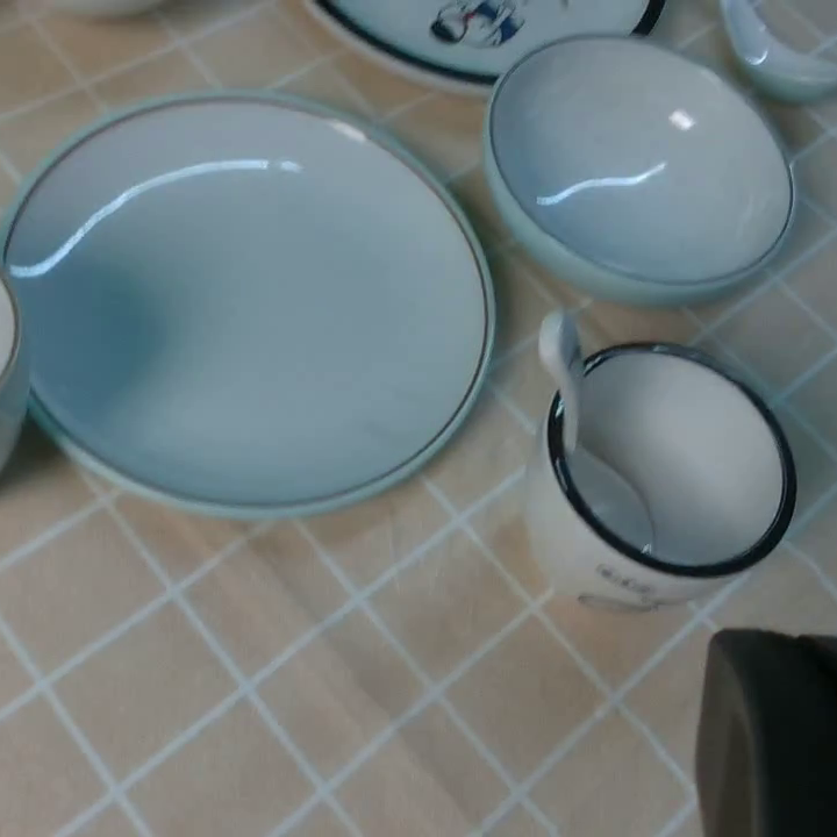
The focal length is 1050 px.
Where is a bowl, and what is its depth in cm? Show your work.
Location: (635, 161)
Endpoints: (490, 102), (778, 246)
Apparent size = sqrt((778 - 490)^2 + (246 - 102)^2) = 322 px
Actual size: about 13.5 cm
Distance = focal length * actual size / apparent size = 1050 * 13.5 / 322 = 44.0 cm
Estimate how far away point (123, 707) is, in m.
0.322
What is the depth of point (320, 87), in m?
0.461
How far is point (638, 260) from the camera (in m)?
0.448
